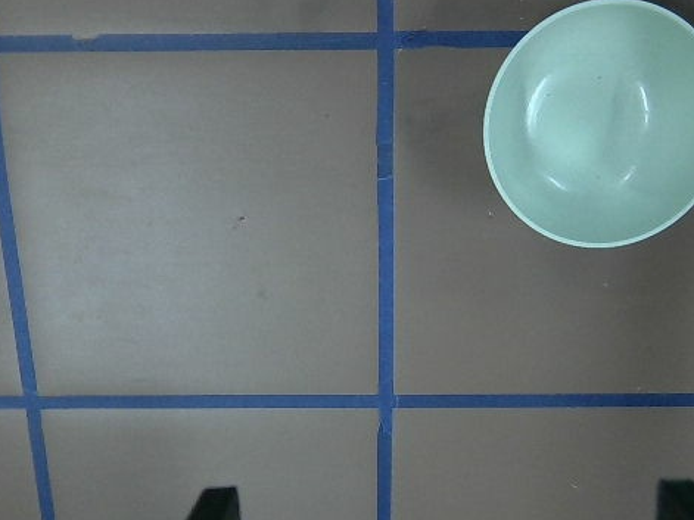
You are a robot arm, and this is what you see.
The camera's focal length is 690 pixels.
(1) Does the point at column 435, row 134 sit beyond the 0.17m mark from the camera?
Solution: Yes
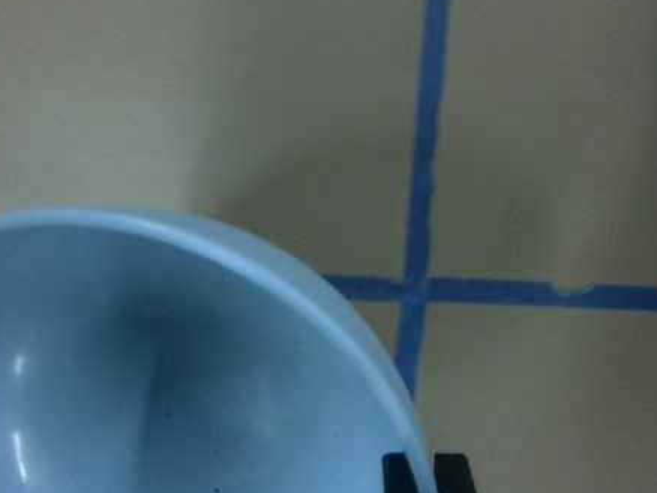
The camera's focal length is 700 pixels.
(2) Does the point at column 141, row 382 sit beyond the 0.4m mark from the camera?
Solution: No
